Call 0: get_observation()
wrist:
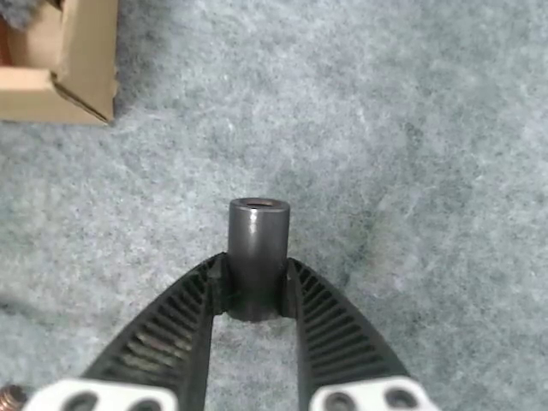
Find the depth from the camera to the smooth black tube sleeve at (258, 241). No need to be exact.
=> 11cm.
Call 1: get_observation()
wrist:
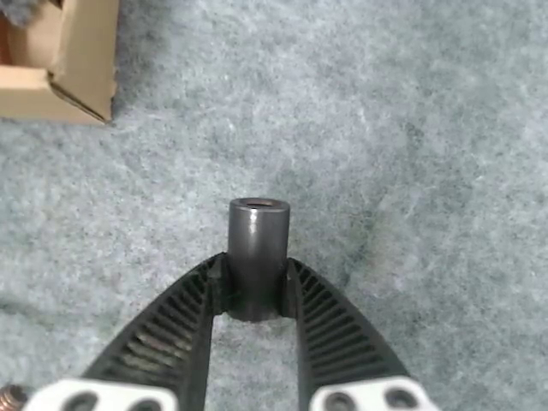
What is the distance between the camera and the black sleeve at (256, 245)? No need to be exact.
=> 11cm.
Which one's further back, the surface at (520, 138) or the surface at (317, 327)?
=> The surface at (520, 138).
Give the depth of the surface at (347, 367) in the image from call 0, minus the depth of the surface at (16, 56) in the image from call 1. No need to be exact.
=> -6cm.
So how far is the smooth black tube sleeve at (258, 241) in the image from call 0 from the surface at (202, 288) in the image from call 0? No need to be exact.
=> 2cm.
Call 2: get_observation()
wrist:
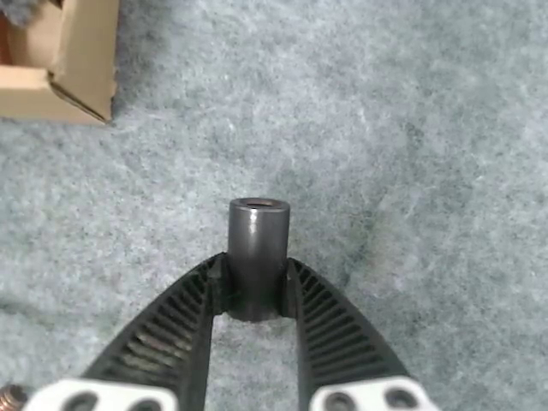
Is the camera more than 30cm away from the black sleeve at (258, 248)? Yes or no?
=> No.
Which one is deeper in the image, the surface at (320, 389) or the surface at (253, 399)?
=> The surface at (253, 399).
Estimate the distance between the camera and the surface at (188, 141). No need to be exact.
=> 14cm.
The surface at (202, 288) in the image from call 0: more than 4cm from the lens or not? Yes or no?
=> Yes.
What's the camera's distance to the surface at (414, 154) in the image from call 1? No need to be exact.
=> 14cm.
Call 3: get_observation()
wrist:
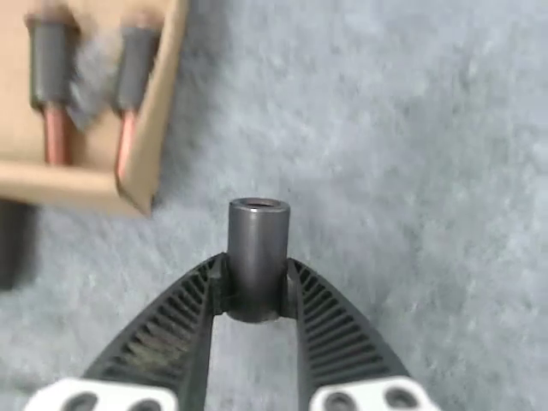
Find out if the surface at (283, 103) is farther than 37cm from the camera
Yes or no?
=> No.
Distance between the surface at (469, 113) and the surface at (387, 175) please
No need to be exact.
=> 5cm.
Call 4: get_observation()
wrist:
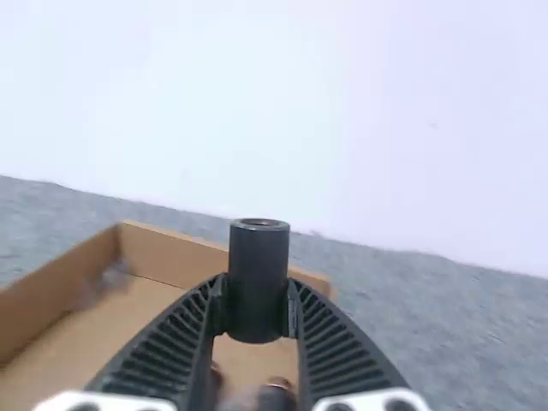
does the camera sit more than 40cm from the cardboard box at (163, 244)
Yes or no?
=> No.
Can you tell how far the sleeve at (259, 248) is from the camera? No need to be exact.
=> 11cm.
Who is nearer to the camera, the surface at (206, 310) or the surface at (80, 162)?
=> The surface at (206, 310).
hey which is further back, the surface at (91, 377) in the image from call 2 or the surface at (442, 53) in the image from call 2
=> The surface at (442, 53) in the image from call 2.
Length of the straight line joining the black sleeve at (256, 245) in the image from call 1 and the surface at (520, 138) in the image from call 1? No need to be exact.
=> 11cm.
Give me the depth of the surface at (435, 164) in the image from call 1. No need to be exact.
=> 14cm.
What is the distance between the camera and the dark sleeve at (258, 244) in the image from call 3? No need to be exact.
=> 11cm.
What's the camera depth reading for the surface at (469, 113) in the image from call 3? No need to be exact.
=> 18cm.
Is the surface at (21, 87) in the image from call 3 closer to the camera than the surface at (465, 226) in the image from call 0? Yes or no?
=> No.
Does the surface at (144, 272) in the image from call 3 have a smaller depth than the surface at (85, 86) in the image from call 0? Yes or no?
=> No.
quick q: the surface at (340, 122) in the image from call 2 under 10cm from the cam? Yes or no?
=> No.
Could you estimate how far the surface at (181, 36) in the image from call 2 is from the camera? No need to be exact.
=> 14cm.
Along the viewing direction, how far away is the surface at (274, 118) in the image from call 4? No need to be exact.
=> 38cm.
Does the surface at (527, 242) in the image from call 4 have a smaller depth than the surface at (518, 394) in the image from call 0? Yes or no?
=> No.
